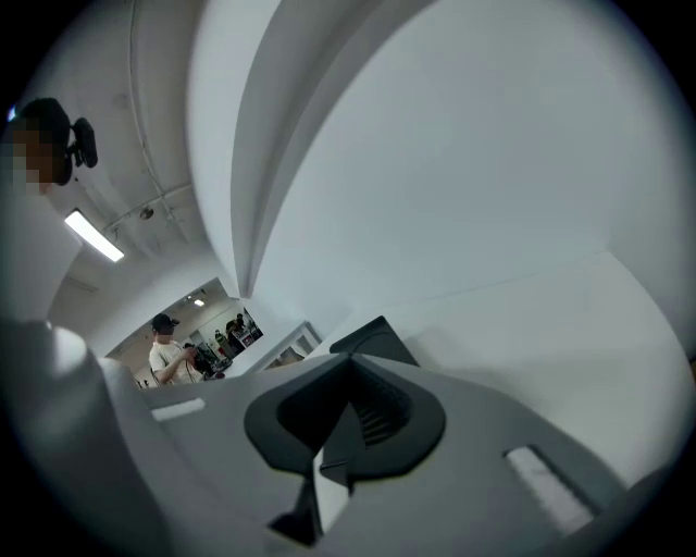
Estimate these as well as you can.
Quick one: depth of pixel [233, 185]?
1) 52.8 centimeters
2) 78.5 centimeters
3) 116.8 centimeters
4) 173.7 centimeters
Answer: 1) 52.8 centimeters
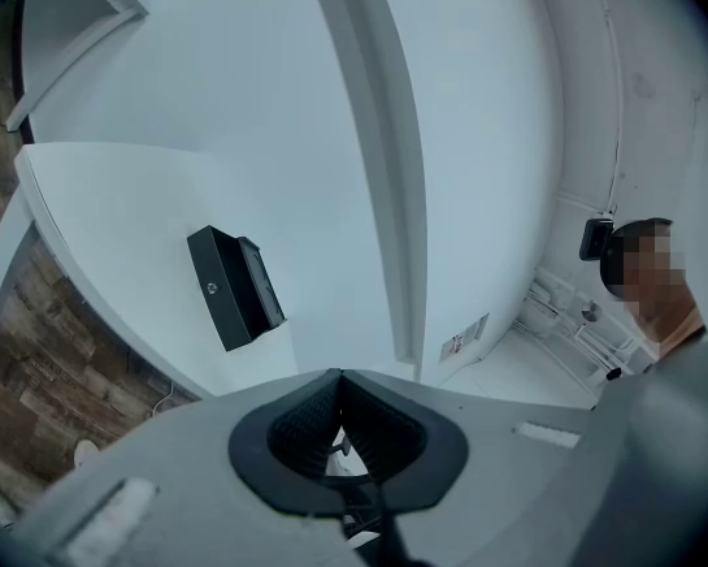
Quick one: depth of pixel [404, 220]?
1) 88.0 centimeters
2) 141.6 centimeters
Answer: 1) 88.0 centimeters
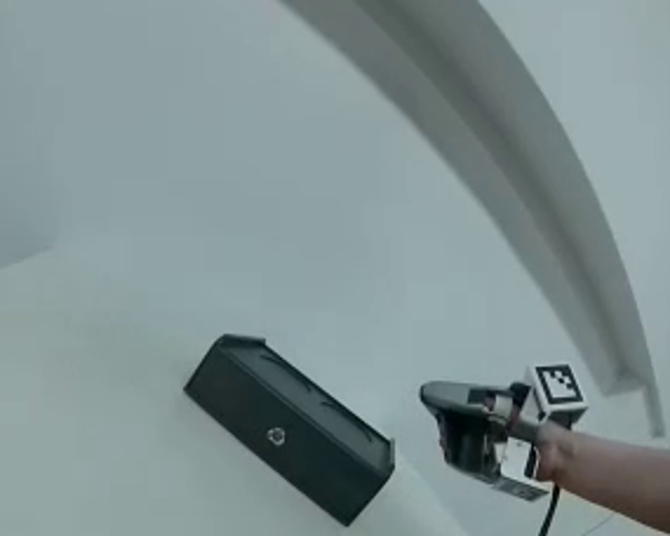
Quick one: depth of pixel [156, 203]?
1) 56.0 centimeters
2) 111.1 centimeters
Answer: 1) 56.0 centimeters
